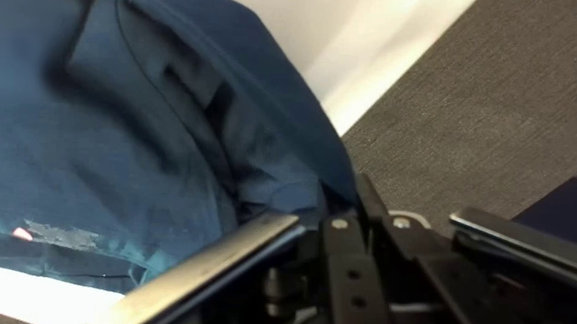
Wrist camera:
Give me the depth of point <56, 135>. ~194 millimeters
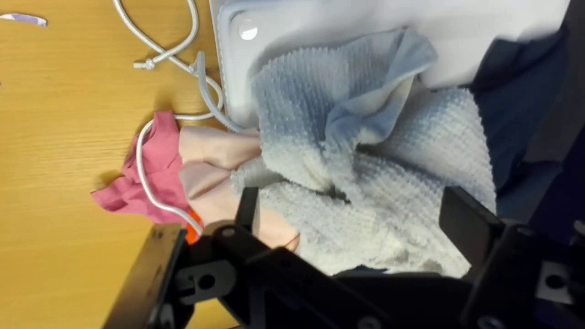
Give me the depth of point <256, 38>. ~237 millimeters
